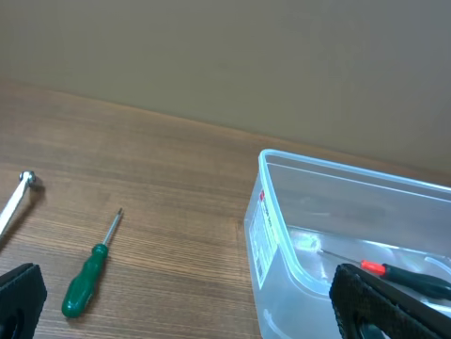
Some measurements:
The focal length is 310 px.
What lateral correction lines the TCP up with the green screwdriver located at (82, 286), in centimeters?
left 9
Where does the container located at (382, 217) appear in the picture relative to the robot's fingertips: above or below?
above
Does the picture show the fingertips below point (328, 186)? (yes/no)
yes
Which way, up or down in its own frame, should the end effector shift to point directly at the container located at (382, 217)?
down
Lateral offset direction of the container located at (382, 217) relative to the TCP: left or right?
right
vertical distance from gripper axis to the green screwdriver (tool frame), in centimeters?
down 12
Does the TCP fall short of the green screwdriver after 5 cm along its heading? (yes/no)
yes
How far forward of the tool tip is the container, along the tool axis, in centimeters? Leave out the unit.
24
